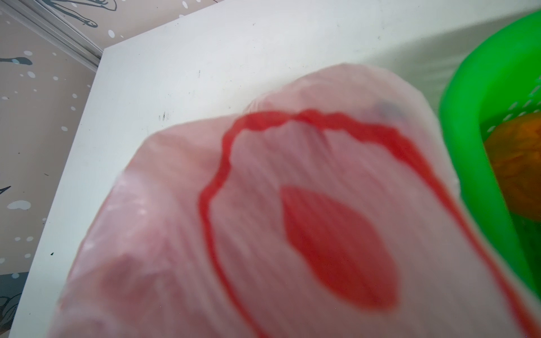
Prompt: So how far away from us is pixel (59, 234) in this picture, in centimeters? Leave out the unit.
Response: 31.9

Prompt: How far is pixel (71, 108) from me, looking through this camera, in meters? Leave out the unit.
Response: 0.442

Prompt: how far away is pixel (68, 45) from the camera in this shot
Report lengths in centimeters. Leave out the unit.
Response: 43.2

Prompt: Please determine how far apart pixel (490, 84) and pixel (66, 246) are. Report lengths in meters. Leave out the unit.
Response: 0.516

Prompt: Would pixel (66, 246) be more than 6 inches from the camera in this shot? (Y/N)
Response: Y

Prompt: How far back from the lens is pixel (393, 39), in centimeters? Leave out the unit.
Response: 22.4

